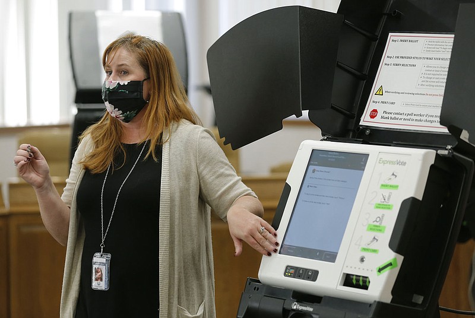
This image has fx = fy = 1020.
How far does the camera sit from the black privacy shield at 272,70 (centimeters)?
around 268 cm
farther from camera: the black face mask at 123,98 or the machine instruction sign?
the black face mask
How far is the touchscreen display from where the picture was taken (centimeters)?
around 249 cm
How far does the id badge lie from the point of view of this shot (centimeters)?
around 299 cm
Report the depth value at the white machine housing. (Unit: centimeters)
around 245 cm
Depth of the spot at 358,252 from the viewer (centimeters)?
around 240 cm
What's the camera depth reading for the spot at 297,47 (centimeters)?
around 261 cm
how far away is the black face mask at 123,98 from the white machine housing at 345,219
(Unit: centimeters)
around 94 cm
